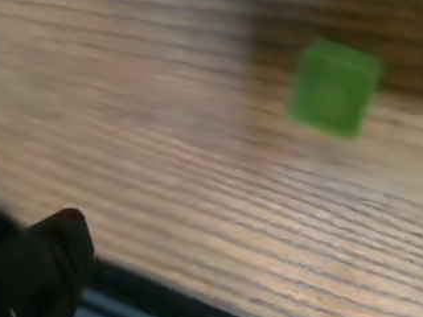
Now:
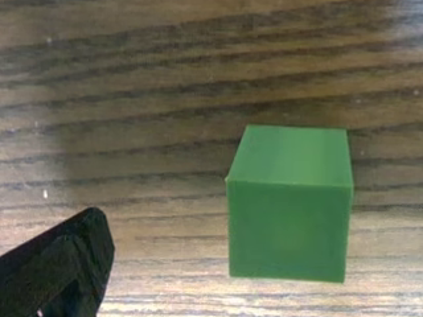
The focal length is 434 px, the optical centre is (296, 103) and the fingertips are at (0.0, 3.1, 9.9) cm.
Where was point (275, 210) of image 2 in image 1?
[324, 77]
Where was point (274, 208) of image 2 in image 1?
[323, 75]
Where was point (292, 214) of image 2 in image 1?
[333, 82]
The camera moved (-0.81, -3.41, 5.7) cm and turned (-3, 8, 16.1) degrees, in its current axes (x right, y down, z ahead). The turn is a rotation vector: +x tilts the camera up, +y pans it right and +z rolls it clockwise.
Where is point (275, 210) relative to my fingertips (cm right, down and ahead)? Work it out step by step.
Match in image 1: (324, 77)
Lens distortion: small
Corrected for the turn = (324, 77) rotated by (3, -8, -16.1) degrees = (252, 56)
Parallax in y = 56 - 210 = -154 px
Pixels from centre = 56 - 103 = -47 px
Depth = (focal length · move down - pixels from centre · move ahead) / parallax = (434 · (-3.41) - (-47) · 5.7) / (-154) = (-1479.94 - (-267.9)) / (-154) = -1212.04 / (-154) = 7.9 cm
Right of the camera = (x - centre x) · depth / focal length = (275 - 296) · 7.9 / 434 = -0.4 cm
Down from the camera = (y - centre y) · depth / focal length = (210 - 103) · 7.9 / 434 = 1.9 cm
Offset = (right, down, depth) - fingertips = (-0.4, 1.9, 7.9) - (0.0, 3.1, 9.9) = (-0.4, -1.2, -2.0) cm
Would closing now pinch that exact spot? no
